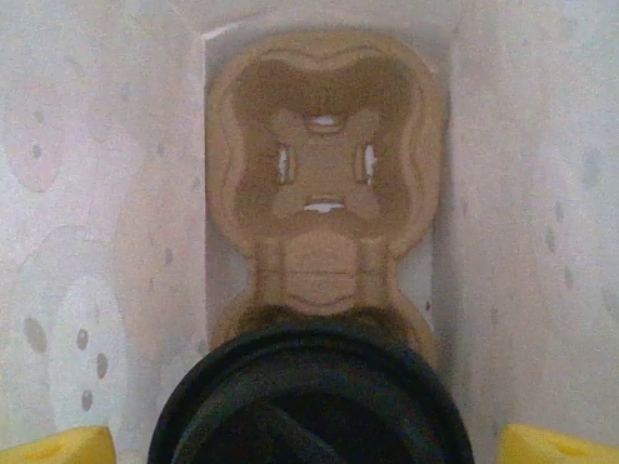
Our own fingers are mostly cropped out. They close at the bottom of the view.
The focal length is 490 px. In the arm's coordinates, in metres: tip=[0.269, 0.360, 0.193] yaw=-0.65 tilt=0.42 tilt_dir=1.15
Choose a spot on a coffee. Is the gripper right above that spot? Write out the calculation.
Coffee: pixel (312, 463)
Where the gripper would land: (317, 401)
Error right in the image ≈ -0.001 m
Error up in the image ≈ -0.016 m
Image right, in the arm's axes = (cos(yaw), sin(yaw)) = (cos(-0.65), sin(-0.65)) = (0.796, -0.605)
Image up, in the arm's axes = (-sin(yaw), cos(yaw)) = (0.605, 0.796)
Move = error right × image right + error up × image up = -0.001 × (0.796, -0.605) + (-0.016) × (0.605, 0.796) = (-0.010, -0.012) m
Target = tip + move = (0.269, 0.360) + (-0.010, -0.012) = (0.259, 0.348) m
Distance to move = √((-0.010)² + (-0.012)²) = 0.016 m
Lined up (within 0.02 m)? 0.016 < 0.02, so yes
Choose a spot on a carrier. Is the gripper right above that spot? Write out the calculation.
Carrier: pixel (324, 156)
Where the gripper would land: (317, 401)
Error right in the image ≈ -0.007 m
Error up in the image ≈ 0.083 m
Image right, in the arm's axes = (cos(yaw), sin(yaw)) = (cos(-0.65), sin(-0.65)) = (0.796, -0.605)
Image up, in the arm's axes = (-sin(yaw), cos(yaw)) = (0.605, 0.796)
Move = error right × image right + error up × image up = -0.007 × (0.796, -0.605) + 0.083 × (0.605, 0.796) = (0.045, 0.070) m
Target = tip + move = (0.269, 0.360) + (0.045, 0.070) = (0.314, 0.430) m
Distance to move = √(0.045² + 0.070²) = 0.083 m
Lined up (within 0.02 m)? 0.083 ≥ 0.02, so no
